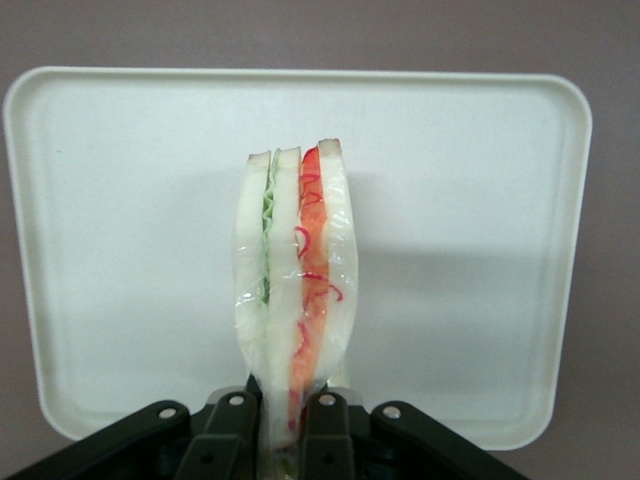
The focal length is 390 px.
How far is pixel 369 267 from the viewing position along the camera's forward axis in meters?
0.275

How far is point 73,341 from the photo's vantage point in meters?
0.288

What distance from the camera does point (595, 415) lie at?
29.4cm

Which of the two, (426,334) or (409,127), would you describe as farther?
(426,334)

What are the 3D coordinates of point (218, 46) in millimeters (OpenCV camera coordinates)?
(-68, -130, 252)

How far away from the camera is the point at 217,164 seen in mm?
264

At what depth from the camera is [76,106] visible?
0.845 feet

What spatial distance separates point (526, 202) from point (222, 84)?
8.67 inches

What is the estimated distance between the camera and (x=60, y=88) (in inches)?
10.05

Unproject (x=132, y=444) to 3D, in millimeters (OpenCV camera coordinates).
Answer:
(-48, 50, 96)

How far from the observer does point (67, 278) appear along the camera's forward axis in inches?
10.98

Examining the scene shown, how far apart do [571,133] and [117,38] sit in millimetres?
306

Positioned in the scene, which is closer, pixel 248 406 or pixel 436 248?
pixel 248 406

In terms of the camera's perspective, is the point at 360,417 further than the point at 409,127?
No

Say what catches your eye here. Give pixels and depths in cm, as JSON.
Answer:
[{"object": "sandwich", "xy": [295, 291], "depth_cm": 13.5}]

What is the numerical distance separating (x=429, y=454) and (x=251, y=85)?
0.774 feet

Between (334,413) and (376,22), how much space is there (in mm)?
238

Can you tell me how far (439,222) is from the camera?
0.269m
